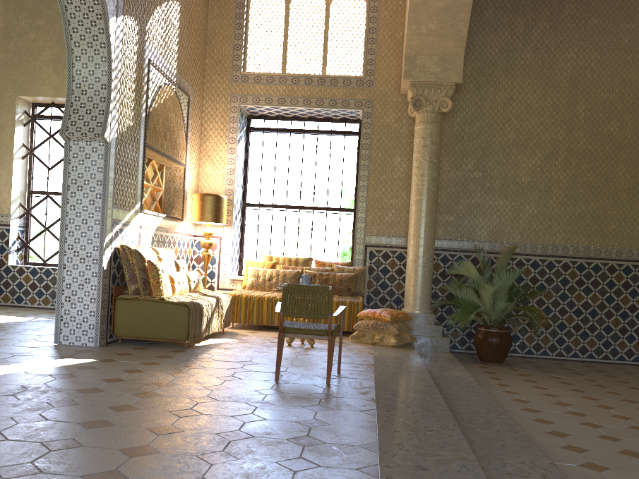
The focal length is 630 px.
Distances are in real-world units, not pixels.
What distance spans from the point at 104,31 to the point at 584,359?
1147 cm

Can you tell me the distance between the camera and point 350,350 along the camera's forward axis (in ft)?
34.9

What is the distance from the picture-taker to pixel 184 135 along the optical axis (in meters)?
13.2

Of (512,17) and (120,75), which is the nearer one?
(120,75)

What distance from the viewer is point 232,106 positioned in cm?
1449

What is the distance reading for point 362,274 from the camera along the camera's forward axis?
13657 mm

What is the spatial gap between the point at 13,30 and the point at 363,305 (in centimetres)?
1046

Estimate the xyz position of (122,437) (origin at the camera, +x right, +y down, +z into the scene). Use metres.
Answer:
(-1.58, 1.59, 4.93)

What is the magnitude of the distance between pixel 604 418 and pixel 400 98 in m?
8.39

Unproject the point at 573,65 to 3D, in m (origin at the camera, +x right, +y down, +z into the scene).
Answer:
(5.58, -3.82, 13.92)

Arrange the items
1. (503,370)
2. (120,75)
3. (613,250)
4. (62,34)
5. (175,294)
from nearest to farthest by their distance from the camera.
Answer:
(120,75) < (175,294) < (503,370) < (613,250) < (62,34)

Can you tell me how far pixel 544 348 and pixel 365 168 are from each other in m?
5.64

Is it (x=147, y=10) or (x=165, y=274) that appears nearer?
(x=165, y=274)

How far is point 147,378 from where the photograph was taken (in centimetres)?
732

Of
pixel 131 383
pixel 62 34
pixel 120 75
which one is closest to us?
pixel 131 383

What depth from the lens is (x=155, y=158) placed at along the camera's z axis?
39.9 feet

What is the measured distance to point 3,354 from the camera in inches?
329

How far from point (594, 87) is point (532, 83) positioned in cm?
135

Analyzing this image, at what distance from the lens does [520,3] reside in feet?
46.2

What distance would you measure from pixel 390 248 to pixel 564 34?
19.8 feet

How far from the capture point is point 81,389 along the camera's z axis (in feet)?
21.5

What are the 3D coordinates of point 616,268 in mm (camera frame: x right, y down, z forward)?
(6512, 637, 13671)

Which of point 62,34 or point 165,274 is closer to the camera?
point 165,274
